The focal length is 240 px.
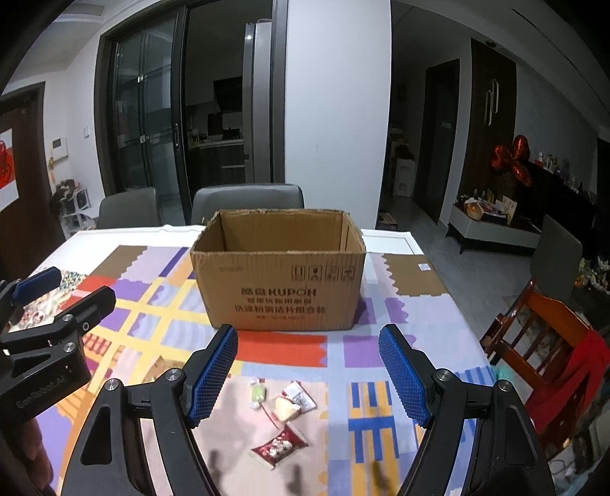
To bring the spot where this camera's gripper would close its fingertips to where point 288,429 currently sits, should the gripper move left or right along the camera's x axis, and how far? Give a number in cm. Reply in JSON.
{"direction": "left", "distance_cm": 2.5}

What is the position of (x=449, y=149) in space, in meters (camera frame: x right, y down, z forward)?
(1.645, -1.322, 2.150)

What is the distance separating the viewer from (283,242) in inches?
17.35

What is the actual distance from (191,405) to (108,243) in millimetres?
899

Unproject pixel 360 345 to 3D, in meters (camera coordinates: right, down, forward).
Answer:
(0.082, 0.131, 0.354)

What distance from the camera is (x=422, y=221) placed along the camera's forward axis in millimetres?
2636

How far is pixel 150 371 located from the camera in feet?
0.87

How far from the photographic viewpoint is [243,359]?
0.33 metres

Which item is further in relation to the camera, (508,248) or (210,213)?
(508,248)

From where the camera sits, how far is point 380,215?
6.754 ft

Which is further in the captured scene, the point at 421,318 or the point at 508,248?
the point at 508,248

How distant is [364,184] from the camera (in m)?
1.37

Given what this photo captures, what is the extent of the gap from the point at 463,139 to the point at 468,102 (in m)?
0.42

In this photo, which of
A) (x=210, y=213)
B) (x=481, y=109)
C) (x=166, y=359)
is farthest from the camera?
(x=481, y=109)

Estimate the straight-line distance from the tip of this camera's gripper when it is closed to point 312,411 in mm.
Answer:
205

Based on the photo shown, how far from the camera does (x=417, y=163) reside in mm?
3015

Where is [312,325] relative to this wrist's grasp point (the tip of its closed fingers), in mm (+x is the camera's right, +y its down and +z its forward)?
(4, 63, 235)

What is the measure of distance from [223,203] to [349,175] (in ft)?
2.89

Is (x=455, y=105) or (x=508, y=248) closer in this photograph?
(x=455, y=105)

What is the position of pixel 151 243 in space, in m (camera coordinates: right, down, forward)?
(-0.489, -0.060, 0.616)

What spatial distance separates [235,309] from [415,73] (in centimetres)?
409.1

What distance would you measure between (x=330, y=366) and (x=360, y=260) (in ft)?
0.53

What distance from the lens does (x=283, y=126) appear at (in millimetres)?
1184

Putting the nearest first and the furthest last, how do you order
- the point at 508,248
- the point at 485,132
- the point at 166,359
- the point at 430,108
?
the point at 166,359 → the point at 485,132 → the point at 508,248 → the point at 430,108

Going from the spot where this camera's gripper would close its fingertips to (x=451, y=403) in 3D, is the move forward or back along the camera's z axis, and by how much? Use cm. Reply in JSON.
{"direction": "back", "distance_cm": 7.2}

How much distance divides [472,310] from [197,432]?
1784 millimetres

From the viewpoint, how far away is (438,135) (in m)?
2.37
